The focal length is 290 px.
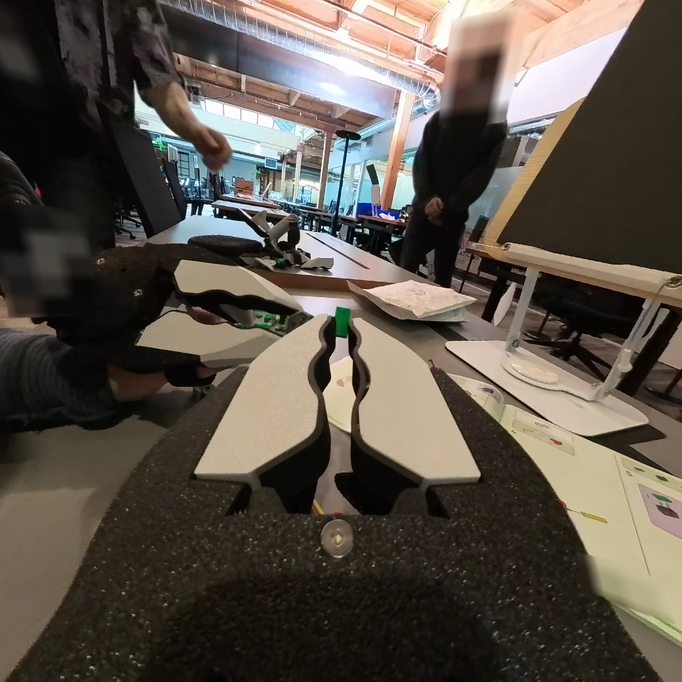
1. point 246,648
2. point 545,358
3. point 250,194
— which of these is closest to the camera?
point 246,648

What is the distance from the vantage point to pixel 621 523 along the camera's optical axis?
211mm

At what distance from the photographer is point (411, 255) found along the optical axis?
1.77 m

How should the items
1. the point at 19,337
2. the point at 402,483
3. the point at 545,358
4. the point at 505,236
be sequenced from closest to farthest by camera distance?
1. the point at 402,483
2. the point at 19,337
3. the point at 505,236
4. the point at 545,358

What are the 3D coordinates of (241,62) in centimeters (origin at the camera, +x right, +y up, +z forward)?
(-140.4, 391.2, 401.7)

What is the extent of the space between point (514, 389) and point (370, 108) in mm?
5929

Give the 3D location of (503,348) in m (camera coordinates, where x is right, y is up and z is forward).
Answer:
(0.282, -0.014, 0.498)

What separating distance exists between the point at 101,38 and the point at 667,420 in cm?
127.1

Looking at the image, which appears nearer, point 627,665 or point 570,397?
point 627,665

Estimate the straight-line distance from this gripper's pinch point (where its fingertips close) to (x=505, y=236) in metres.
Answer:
0.42

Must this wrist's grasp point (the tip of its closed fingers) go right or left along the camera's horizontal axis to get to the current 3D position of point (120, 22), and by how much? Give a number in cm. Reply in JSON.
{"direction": "left", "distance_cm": 50.7}

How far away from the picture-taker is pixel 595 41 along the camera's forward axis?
10.761 feet

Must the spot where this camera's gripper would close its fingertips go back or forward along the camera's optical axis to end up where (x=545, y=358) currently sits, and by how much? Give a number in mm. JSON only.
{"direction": "forward", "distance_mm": 352}

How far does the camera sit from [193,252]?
0.669 feet

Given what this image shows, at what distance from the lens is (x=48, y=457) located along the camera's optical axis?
0.19 m

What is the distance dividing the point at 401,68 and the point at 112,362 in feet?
18.43

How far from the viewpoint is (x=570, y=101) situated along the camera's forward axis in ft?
11.50

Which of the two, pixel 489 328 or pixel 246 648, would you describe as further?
pixel 489 328

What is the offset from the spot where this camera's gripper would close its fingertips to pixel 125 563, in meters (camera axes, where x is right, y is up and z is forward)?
(-0.037, -0.048, -0.094)

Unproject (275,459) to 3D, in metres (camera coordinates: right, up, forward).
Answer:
(-0.015, -0.027, 0.066)

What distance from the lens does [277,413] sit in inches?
3.07

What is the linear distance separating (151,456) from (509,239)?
50.7 centimetres

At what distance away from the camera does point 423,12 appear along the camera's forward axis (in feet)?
12.85

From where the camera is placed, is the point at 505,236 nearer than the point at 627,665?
No

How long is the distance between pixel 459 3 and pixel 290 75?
2329mm

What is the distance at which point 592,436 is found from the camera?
0.31 m
